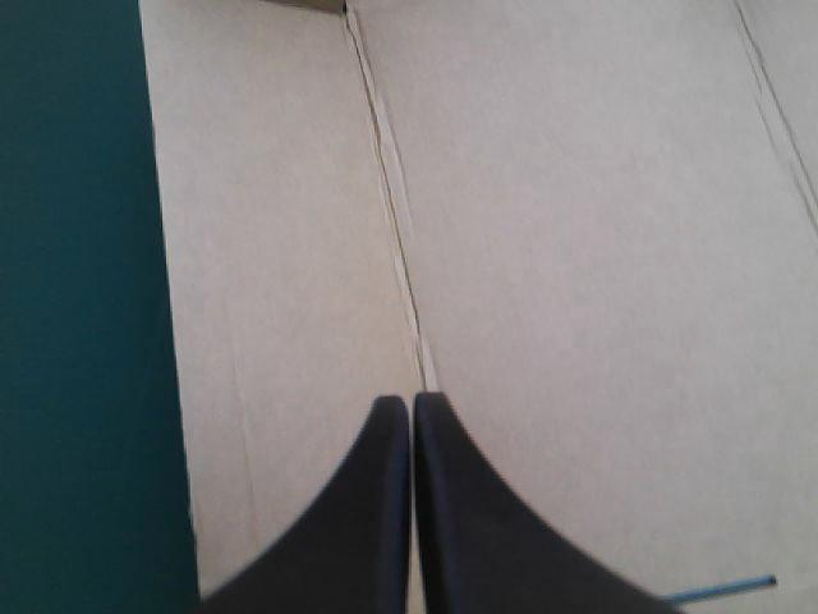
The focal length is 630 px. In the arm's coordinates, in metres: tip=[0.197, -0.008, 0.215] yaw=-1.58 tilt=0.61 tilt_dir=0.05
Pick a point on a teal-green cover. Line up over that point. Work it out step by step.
Teal-green cover: at (95, 521)
Where the gripper would land: (426, 436)
Gap right in the image ≈ -0.141 m
Gap up in the image ≈ -0.030 m
Image right, in the arm's axes = (cos(yaw), sin(yaw)) = (cos(-1.58), sin(-1.58)) = (-0.009, -1.000)
Image up, in the arm's axes = (-sin(yaw), cos(yaw)) = (1.000, -0.009)
Move = gap right × image right + gap up × image up = -0.141 × (-0.009, -1.000) + (-0.030) × (1.000, -0.009) = (-0.029, 0.141) m
Goal = tip + move = (0.197, -0.008) + (-0.029, 0.141) = (0.168, 0.133) m
Length of the move = √((-0.029)² + 0.141²) = 0.144 m
Already lined up (within 0.02 m)? 0.144 ≥ 0.02, so no
